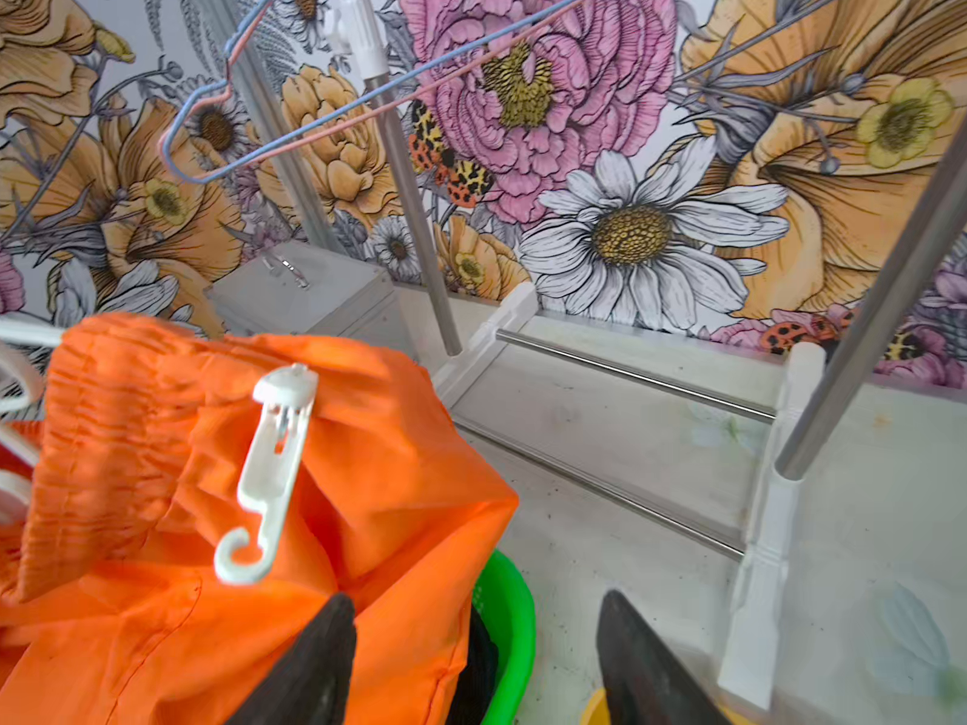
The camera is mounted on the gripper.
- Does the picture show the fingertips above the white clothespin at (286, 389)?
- No.
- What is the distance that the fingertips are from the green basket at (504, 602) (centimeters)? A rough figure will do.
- 25 cm away.
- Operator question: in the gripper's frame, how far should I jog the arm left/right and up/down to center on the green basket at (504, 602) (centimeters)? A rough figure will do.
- Move the gripper 2 cm right and 20 cm down.
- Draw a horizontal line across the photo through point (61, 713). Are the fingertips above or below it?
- The fingertips appear above point (61, 713) in the photo.
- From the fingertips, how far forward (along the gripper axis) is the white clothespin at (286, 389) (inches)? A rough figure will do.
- Approximately 2 in.
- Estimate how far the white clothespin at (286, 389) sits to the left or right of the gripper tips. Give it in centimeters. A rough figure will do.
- 6 cm left, roughly.
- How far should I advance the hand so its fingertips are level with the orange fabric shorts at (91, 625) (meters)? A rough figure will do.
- 0.09 m along the approach axis.
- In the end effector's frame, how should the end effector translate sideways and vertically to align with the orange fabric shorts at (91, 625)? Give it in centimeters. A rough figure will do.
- You'd move 23 cm left and 14 cm down.
